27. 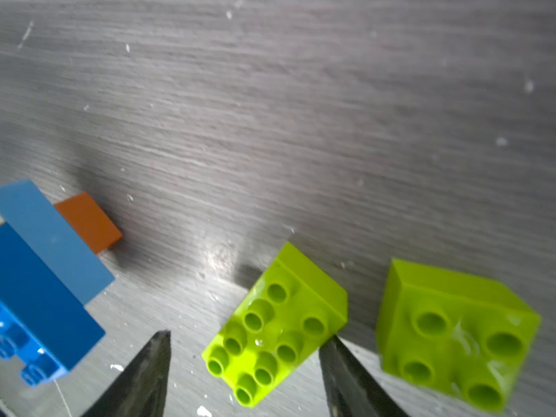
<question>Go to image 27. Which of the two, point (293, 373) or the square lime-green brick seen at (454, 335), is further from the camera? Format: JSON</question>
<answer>{"answer": "point (293, 373)"}</answer>
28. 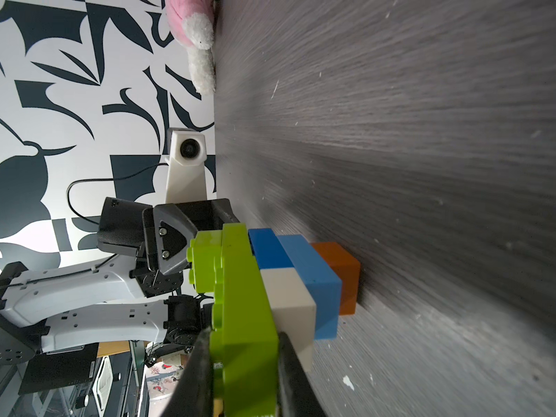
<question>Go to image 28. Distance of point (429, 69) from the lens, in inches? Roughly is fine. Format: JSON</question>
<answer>{"answer_in": 4}</answer>
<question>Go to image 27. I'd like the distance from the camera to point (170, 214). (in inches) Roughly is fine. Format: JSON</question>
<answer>{"answer_in": 5}</answer>
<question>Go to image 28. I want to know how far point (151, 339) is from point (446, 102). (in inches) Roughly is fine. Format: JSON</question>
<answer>{"answer_in": 20}</answer>
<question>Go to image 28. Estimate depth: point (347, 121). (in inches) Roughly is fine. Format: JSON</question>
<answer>{"answer_in": 6}</answer>
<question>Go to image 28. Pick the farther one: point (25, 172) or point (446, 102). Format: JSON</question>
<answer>{"answer": "point (25, 172)"}</answer>
